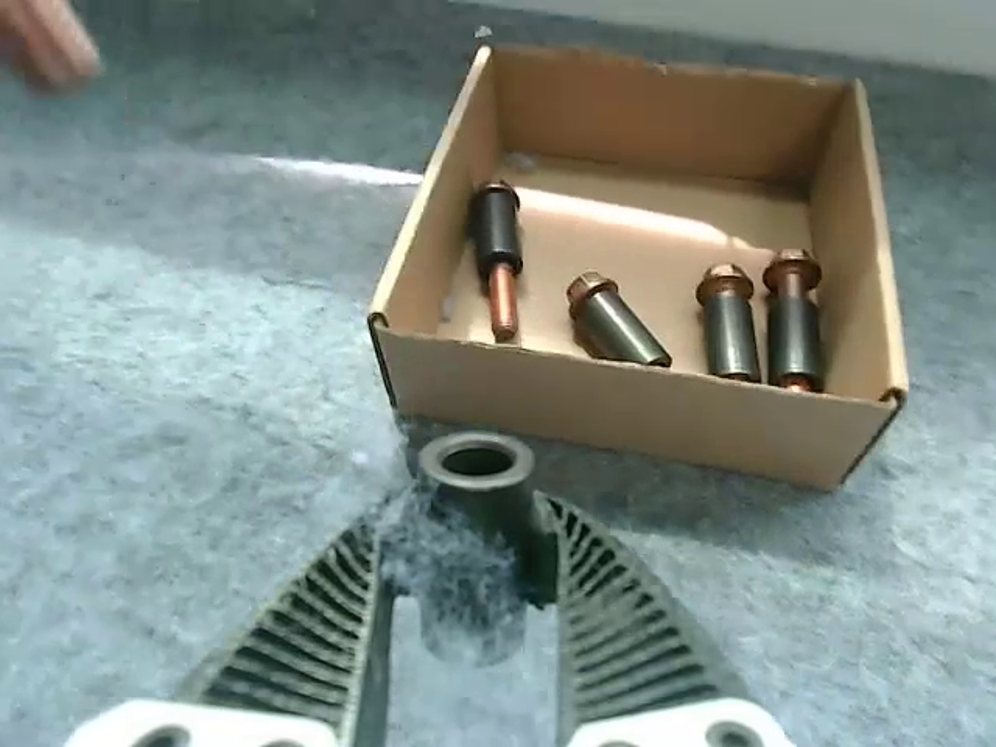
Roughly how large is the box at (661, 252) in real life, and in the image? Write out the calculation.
True span: about 15.0 cm
Edges: (411, 209), (896, 294)
Apparent span = sqrt((896 - 411)^2 + (294 - 209)^2) = 492 px
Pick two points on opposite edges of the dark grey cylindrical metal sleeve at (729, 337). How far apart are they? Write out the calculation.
True span: about 1.8 cm
Edges: (705, 341), (756, 334)
Apparent span = sqrt((756 - 705)^2 + (341 - 334)^2) = 51 px
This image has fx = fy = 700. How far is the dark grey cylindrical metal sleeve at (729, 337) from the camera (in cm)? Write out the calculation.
Distance = focal length * true span / apparent span = 700 * 1.8 / 51 = 24.7 cm
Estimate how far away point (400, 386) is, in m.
0.229
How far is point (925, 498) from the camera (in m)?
0.224
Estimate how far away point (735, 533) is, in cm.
21.8
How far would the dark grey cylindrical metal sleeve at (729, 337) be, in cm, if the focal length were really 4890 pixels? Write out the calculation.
Distance = focal length * true span / apparent span = 4890 * 1.8 / 51 = 172.6 cm
